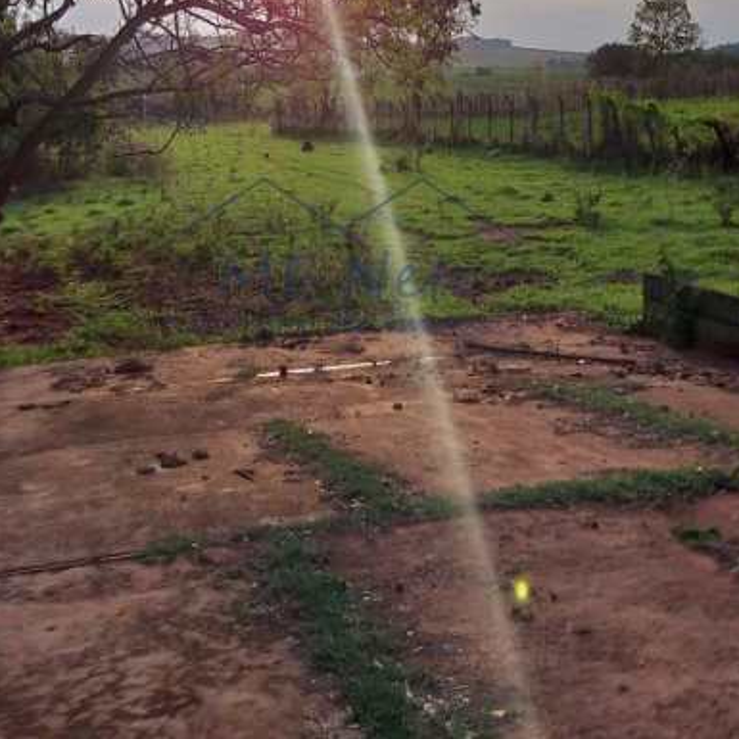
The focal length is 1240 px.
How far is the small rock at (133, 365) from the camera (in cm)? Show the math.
Edge pixels: (113, 368), (153, 368)
Physical size ≈ 26.7 cm
Apparent size = 153 − 113 = 40 px
Distance = focal length × physical size / apparent size = 1240 × 26.7 / 40 = 827.7 cm
